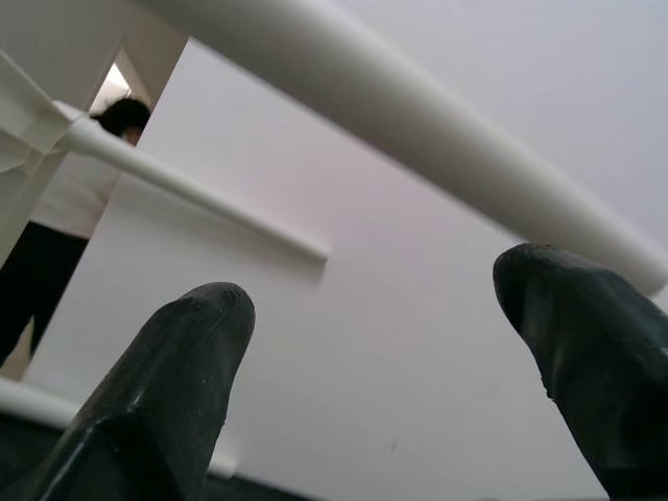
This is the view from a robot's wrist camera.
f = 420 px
Need depth of pixel (195, 383) from the camera. Report lengths in centimeters. Leave out the unit.
Answer:
7
From the camera's viewpoint, is pixel (593, 311) closer in than pixel (217, 213)? Answer yes or no.
Answer:
yes
What distance is pixel (552, 386) from the camera at? Report lengths in centimeters. Leave out the unit.
Answer:
8
Need depth of pixel (570, 366) from the camera. Report lengths in centimeters. Leave out the unit.
Answer:
7
Determine whether pixel (214, 285) is positioned farther from the camera than pixel (651, 378). Answer yes or no.
Answer:
yes
